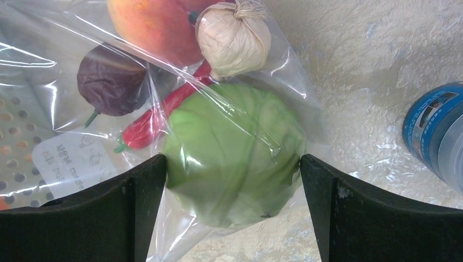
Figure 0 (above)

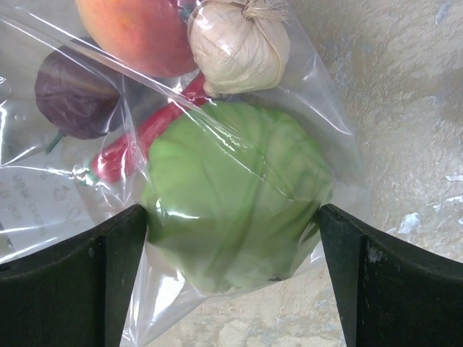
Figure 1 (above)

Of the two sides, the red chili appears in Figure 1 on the left.
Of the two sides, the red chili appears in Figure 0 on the left.
